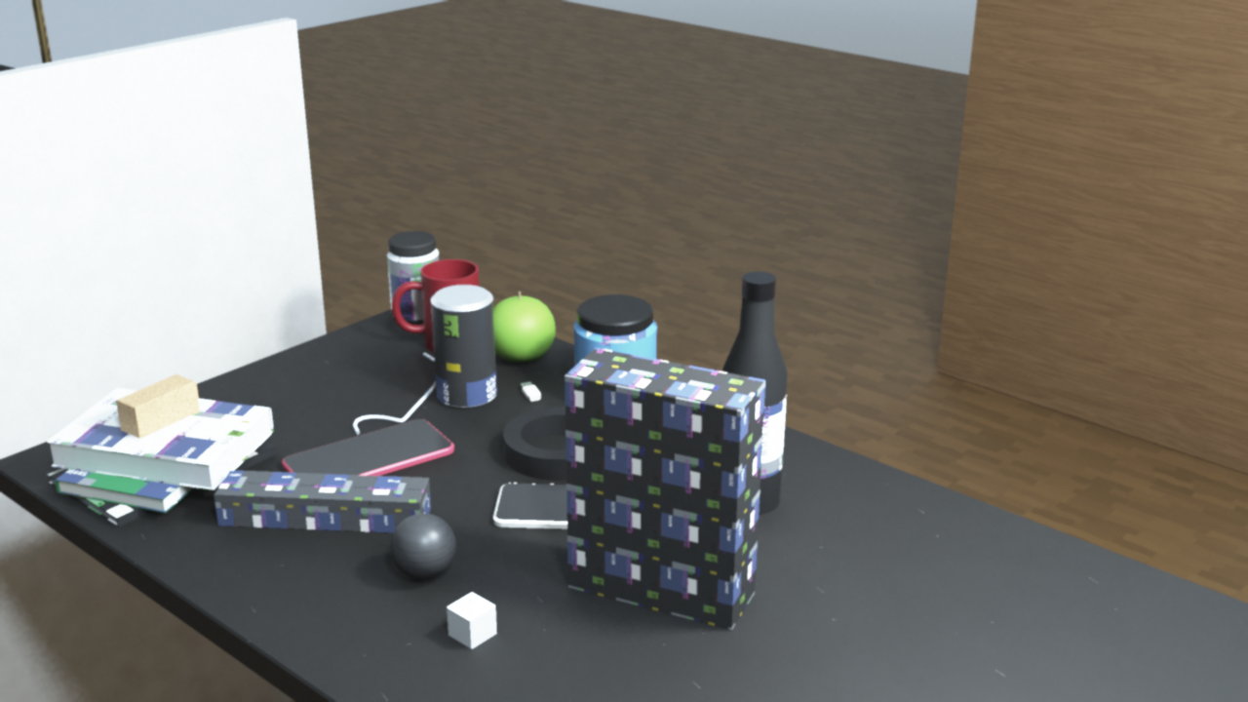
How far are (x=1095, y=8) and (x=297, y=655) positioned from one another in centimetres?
221.7

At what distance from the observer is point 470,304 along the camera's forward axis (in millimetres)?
1470

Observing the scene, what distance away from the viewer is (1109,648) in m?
1.14

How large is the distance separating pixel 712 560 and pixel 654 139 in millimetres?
3968

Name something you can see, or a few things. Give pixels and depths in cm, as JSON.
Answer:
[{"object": "block", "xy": [471, 620], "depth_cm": 112.6}, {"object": "book", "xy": [167, 449], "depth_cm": 132.9}]

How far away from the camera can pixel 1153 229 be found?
9.245 ft

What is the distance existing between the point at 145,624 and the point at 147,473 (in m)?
0.71

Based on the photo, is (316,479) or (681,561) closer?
(681,561)

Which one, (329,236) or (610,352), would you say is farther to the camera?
(329,236)

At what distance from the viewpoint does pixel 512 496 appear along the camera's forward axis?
4.386 ft

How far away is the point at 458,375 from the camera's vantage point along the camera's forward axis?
1.50m

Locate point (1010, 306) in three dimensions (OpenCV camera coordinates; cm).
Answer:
(85.7, -9.8, 309.4)

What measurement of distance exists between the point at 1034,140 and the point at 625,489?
6.742 feet

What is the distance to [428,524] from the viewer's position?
47.42 inches

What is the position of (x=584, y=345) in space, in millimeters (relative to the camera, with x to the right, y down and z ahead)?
(-42, -6, 1476)

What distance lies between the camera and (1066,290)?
2.99m

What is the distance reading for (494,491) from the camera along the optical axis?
136.1 centimetres

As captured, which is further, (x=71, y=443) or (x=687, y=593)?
(x=71, y=443)
